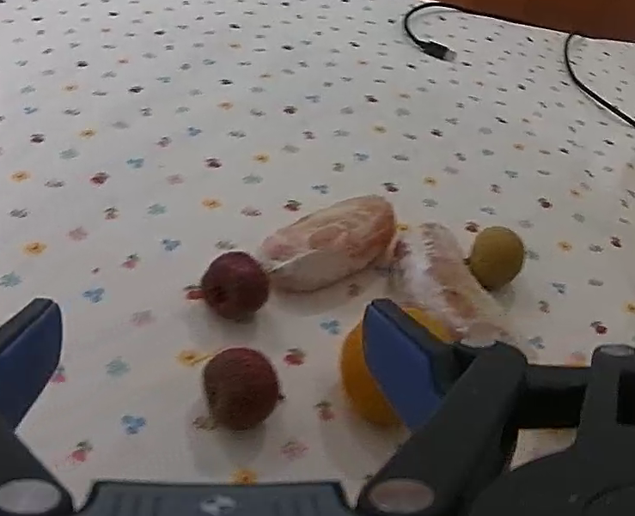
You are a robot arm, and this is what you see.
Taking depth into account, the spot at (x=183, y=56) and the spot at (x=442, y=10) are 10.8 in apart.
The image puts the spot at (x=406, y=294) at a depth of 9.7 in.
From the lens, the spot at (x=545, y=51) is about 21.0 in away.
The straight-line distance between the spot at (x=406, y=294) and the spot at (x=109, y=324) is 4.4 in.
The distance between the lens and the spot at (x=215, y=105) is 13.6 in.
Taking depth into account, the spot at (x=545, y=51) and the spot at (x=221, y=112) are 13.3 in apart.
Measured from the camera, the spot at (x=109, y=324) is 8.7 in away.
